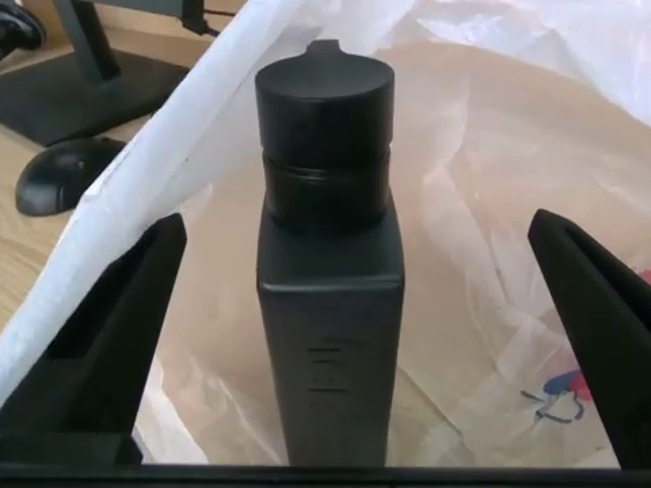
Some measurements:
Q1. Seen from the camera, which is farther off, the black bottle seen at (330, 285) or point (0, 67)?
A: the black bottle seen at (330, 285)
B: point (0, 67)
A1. B

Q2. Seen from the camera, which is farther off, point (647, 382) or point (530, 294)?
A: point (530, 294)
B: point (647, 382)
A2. A

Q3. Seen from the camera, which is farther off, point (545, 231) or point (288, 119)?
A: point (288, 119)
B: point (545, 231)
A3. B

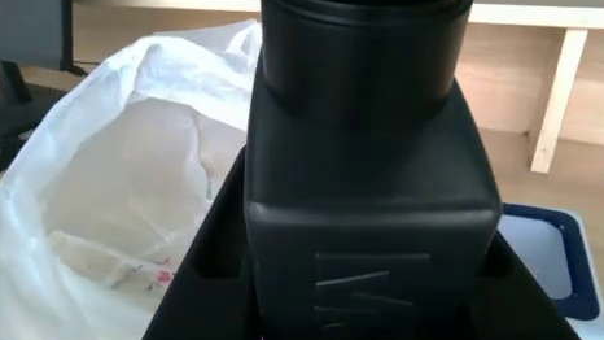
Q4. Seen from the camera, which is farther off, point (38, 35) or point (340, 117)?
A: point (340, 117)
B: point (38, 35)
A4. B

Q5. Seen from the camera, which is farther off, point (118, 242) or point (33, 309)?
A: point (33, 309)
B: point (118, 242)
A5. B

